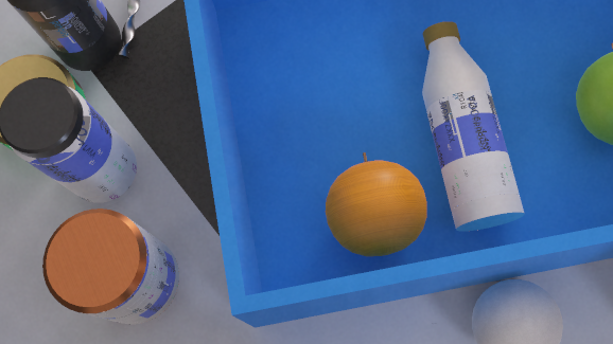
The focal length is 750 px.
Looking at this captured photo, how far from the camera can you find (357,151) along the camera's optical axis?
2.124 feet

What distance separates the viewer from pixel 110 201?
65.3 centimetres

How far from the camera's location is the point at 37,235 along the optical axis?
64.9 cm

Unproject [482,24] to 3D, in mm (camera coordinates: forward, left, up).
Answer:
(672, -158, 132)

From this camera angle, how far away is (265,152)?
2.140ft

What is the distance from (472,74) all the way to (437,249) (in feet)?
0.478

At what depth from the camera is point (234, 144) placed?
0.629 metres

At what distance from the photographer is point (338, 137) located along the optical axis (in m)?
0.652

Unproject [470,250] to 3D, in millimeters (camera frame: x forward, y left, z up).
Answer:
(619, -135, -64)

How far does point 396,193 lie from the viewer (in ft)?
1.828

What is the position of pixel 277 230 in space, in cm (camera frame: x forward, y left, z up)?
(63.3, 2.4, -4.9)

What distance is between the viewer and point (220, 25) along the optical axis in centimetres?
68.8

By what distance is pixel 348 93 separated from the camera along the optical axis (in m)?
0.662
